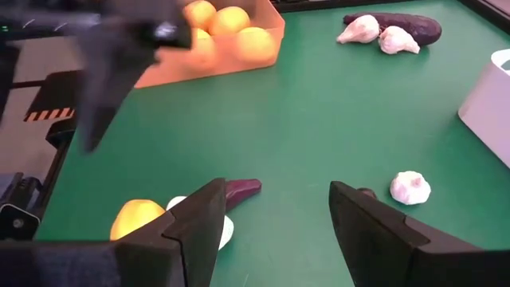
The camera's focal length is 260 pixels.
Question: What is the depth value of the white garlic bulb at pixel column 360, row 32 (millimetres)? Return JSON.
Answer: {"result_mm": 430}

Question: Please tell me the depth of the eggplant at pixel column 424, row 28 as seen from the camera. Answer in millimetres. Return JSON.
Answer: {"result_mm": 418}

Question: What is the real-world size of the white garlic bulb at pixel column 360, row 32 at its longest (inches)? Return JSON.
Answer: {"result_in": 2.1}

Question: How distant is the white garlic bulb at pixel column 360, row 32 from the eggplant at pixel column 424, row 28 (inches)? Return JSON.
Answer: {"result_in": 4.0}

